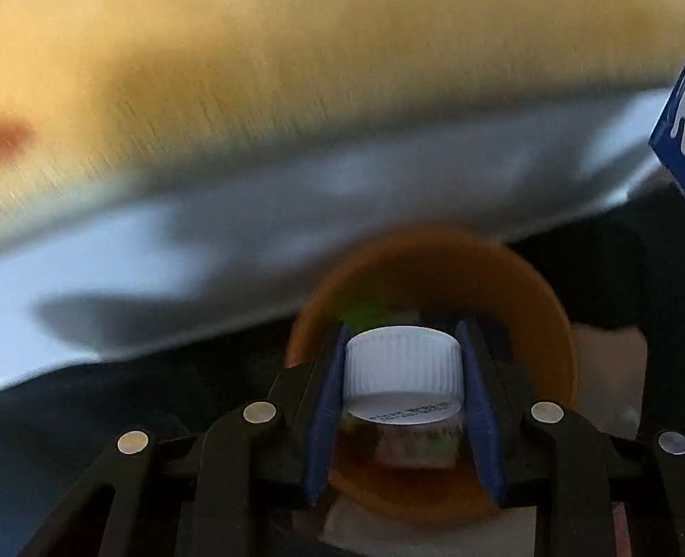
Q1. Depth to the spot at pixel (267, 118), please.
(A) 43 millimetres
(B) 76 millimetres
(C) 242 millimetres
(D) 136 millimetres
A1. (D) 136 millimetres

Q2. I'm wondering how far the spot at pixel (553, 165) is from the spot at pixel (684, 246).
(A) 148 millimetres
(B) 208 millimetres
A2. (A) 148 millimetres

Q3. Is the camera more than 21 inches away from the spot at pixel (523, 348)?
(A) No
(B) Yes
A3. (A) No

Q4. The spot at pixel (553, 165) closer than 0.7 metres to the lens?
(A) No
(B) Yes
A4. (B) Yes

